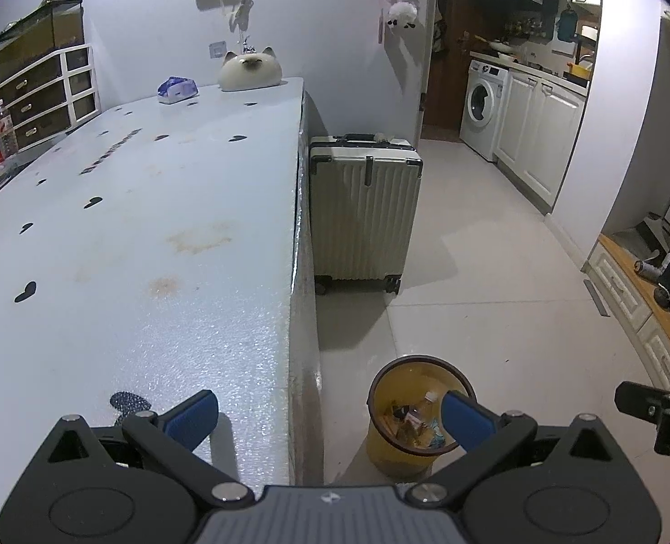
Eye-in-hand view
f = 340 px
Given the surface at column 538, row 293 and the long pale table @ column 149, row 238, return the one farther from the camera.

the surface at column 538, row 293

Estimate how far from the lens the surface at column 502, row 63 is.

approx. 2.043 meters

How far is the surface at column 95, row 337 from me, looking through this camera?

approx. 0.179 meters

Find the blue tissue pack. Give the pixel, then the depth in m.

column 177, row 89, 0.765 meters

